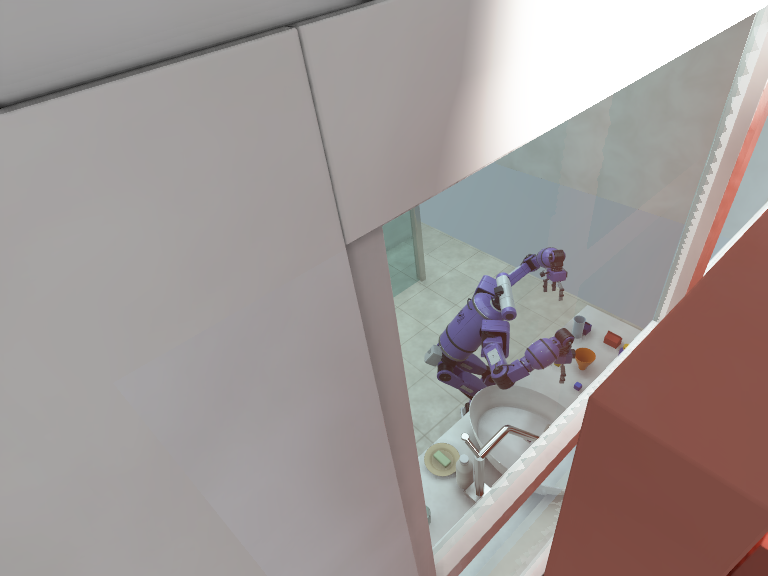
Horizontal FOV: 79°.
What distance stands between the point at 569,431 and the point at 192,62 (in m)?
1.207

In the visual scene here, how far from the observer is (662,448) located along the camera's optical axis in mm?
205

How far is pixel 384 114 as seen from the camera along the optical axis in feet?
1.061

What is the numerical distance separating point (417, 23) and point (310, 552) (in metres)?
0.530

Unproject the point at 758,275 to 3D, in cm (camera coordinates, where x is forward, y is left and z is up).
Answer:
(27.4, -22.2, 0.7)

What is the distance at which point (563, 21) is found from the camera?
0.407 m

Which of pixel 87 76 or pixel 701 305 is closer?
pixel 87 76

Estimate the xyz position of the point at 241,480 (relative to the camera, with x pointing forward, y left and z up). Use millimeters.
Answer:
(391, 121, -163)

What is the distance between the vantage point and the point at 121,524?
0.328 metres

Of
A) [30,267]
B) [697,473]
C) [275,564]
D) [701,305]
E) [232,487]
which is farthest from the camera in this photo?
[275,564]

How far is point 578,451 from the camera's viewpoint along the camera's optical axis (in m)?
0.255

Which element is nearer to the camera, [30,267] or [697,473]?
[697,473]

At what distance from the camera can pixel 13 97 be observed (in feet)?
0.661

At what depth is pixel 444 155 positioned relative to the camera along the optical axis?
381mm

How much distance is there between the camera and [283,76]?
0.869 ft

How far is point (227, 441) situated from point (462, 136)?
12.24 inches

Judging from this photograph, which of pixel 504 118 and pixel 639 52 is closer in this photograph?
pixel 504 118

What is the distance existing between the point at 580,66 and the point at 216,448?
1.572ft

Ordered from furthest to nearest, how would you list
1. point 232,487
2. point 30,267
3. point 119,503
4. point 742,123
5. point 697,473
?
1. point 742,123
2. point 232,487
3. point 119,503
4. point 30,267
5. point 697,473

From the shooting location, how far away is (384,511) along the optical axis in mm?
598

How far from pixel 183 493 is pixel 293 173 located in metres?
0.257

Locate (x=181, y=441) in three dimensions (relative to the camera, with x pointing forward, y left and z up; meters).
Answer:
(0.331, 0.145, -0.110)

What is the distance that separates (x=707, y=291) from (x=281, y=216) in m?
0.263
